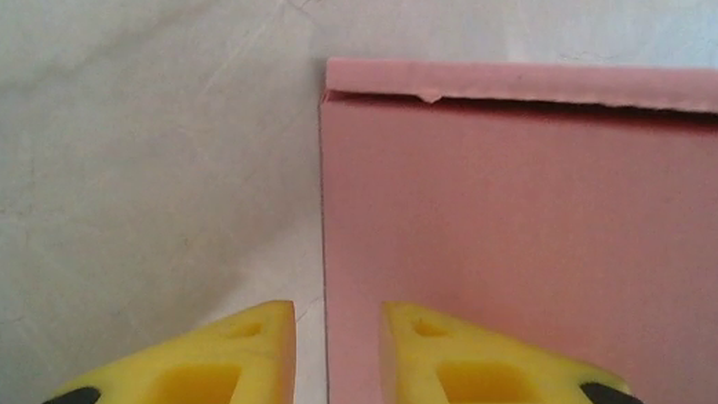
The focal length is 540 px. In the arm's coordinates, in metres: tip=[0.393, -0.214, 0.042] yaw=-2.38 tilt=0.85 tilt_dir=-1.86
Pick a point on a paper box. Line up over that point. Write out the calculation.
Paper box: at (586, 213)
Going straight down, the gripper lands at: (266, 299)
Error right in the image ≈ 0.011 m
Error up in the image ≈ 0.024 m
Image right, in the arm's axes = (cos(yaw), sin(yaw)) = (cos(-2.38), sin(-2.38)) = (-0.724, -0.690)
Image up, in the arm's axes = (-sin(yaw), cos(yaw)) = (0.690, -0.724)
Move = error right * image right + error up * image up = 0.011 * (-0.724, -0.690) + 0.024 * (0.690, -0.724) = (0.009, -0.025) m
Goal = tip + move = (0.393, -0.214) + (0.009, -0.025) = (0.402, -0.239) m
Distance to move = sqrt(0.009^2 + (-0.025)^2) = 0.027 m
Lined up before moving (within 0.02 m)? 0.027 >= 0.02, so no
